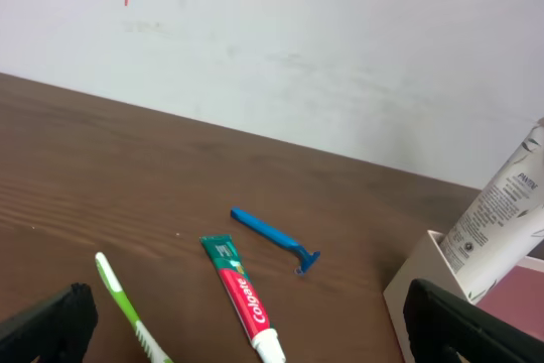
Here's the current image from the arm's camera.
- TCP advance needed to reach the tube at (509, 220): 0.131 m.
- required lateral move for the tube at (509, 220): Right.
